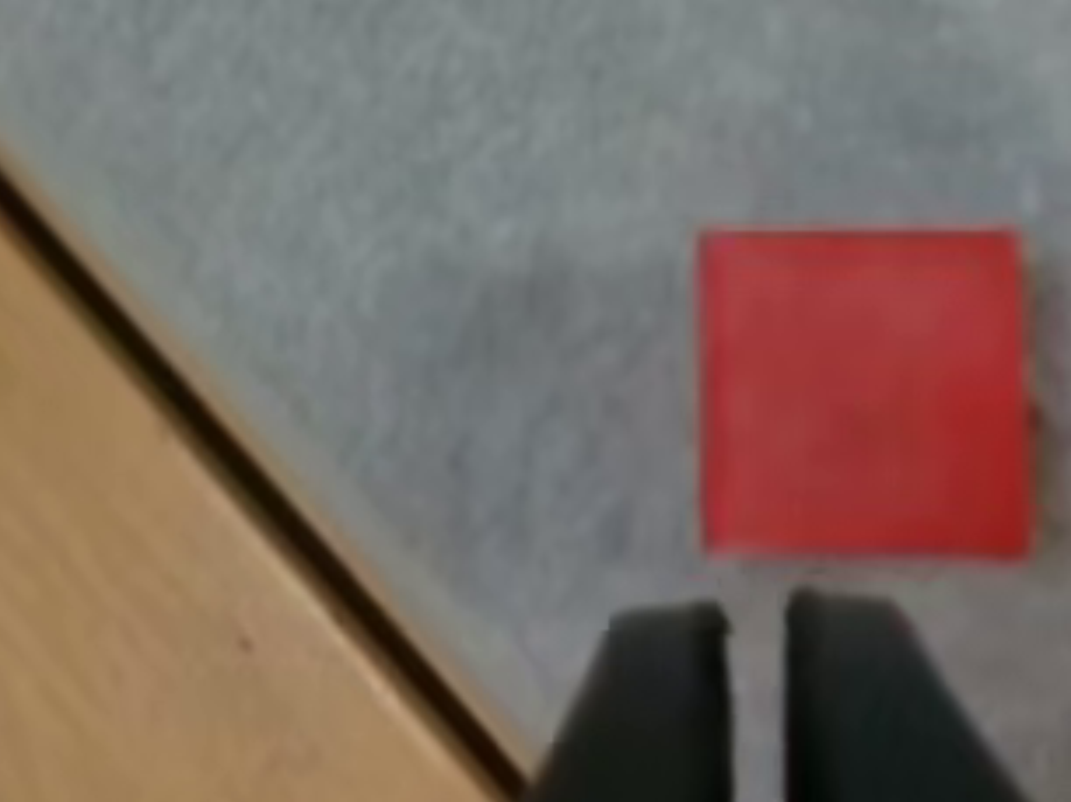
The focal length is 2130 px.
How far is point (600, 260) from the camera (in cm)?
29.0
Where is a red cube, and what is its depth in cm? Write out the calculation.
Pixel: (866, 390)
Edge pixels: (698, 393), (1030, 393)
Span in the image = 1030 - 698 = 332 px
Actual span ≈ 3.9 cm
Depth = focal length × actual span / span in the image = 2130 × 3.9 / 332 = 25.0 cm
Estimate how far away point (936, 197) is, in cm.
28.3
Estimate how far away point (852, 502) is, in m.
0.247
